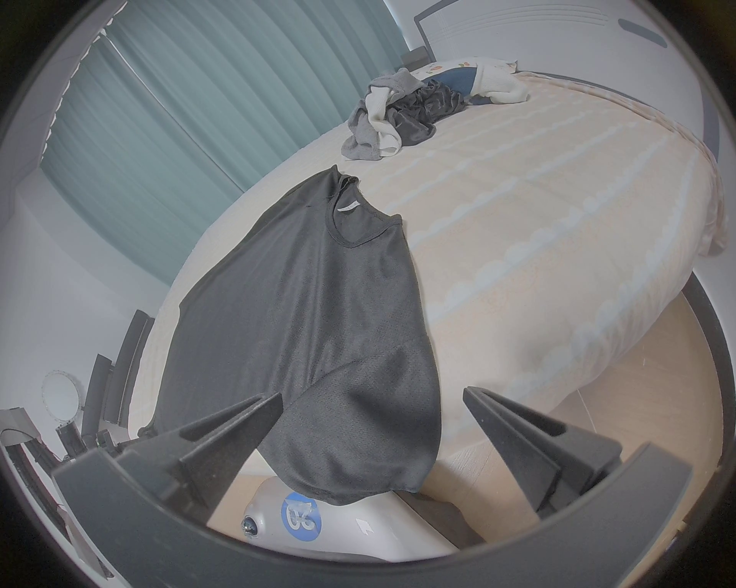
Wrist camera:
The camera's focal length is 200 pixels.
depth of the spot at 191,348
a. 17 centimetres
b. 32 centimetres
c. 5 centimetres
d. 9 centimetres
b. 32 centimetres
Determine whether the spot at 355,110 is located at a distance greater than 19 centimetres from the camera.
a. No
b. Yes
b. Yes
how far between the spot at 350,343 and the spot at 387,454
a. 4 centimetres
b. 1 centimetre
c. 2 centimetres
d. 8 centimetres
d. 8 centimetres
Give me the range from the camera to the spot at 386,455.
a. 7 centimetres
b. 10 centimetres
b. 10 centimetres
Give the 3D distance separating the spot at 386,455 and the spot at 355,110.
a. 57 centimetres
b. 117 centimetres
a. 57 centimetres
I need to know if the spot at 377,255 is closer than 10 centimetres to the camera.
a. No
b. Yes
a. No
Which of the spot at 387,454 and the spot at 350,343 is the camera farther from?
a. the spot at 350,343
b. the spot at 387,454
a. the spot at 350,343
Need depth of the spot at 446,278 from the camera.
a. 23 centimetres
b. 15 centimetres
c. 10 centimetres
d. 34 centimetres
b. 15 centimetres
